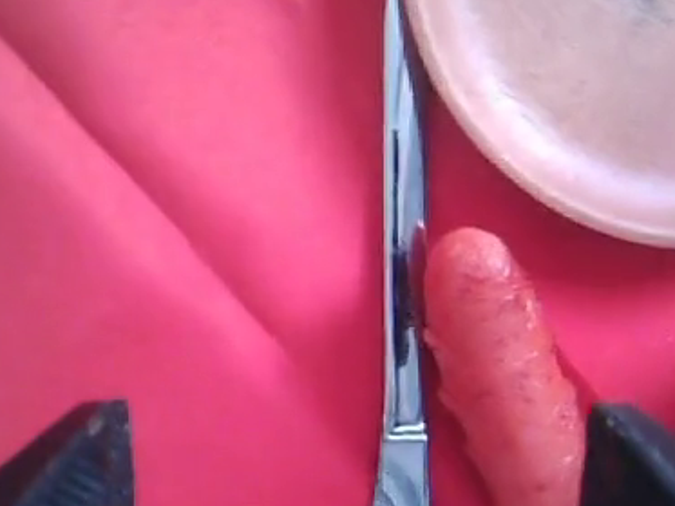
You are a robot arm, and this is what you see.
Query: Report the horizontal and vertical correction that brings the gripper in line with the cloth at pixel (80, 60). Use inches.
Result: 2.6 in to the left; 1.4 in up
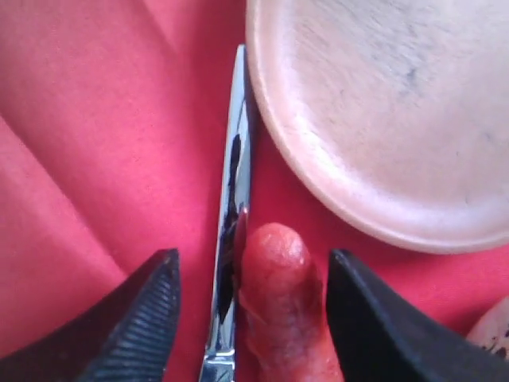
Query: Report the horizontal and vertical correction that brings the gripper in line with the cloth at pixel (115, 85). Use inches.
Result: 1.9 in to the left; 2.1 in up
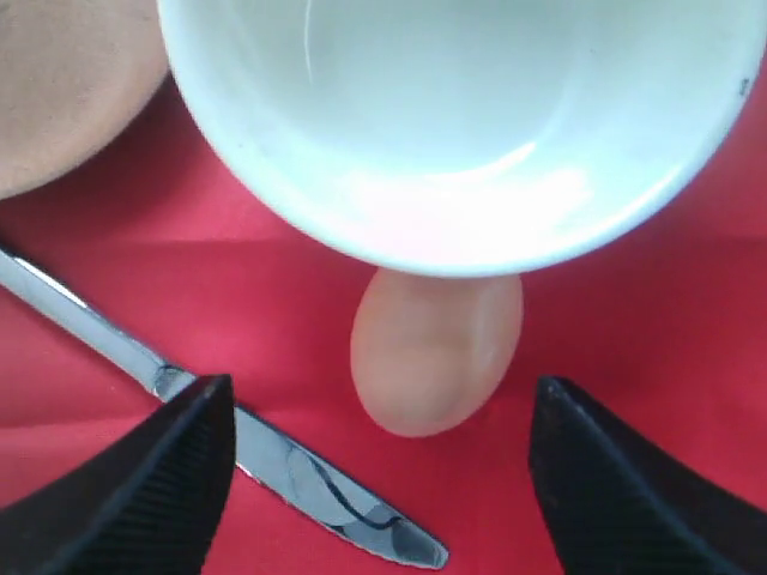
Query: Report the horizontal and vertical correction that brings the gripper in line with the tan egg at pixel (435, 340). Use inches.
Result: 0.5 in to the right; 0.1 in up
